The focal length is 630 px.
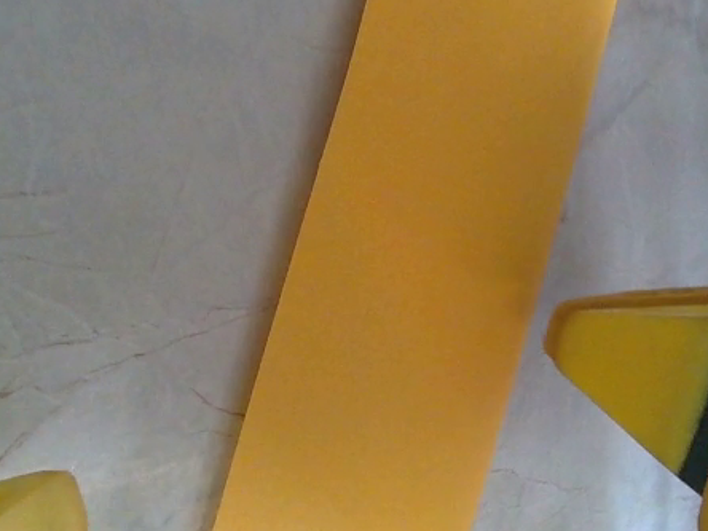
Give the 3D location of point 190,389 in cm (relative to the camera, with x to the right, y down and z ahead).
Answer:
(-3.3, 2.5, 12.9)

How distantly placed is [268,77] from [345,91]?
0.02m

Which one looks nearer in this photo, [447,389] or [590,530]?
[447,389]

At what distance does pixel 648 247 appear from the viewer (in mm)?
270

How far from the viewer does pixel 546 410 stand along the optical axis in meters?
0.24

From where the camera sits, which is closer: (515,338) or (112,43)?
(112,43)

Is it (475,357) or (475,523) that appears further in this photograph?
(475,523)

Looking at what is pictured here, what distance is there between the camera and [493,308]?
19.6 centimetres

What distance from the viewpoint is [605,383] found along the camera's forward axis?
0.14 metres

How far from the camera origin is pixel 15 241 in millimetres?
101

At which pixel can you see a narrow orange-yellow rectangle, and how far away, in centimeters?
[424,251], 16.8 centimeters

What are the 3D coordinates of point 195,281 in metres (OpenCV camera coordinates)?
(-0.031, 0.003, 0.124)

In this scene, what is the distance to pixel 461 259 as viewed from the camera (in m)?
0.18

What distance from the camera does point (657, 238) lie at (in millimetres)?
274

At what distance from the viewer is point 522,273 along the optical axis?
204 mm

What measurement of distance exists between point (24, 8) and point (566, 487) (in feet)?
0.85

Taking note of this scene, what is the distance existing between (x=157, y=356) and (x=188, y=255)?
0.02 metres

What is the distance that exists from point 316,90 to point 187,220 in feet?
0.13
